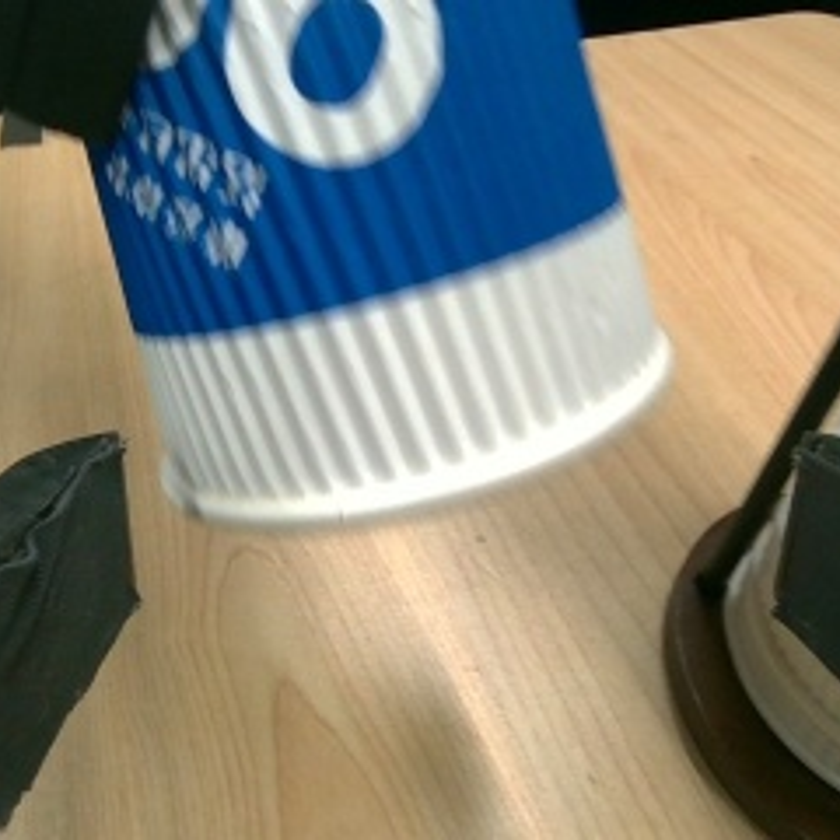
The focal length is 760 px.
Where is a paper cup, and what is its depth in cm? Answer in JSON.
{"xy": [365, 208], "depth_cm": 7.0}
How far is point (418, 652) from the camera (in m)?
0.194
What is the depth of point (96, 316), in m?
0.284
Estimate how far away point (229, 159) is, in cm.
7.0
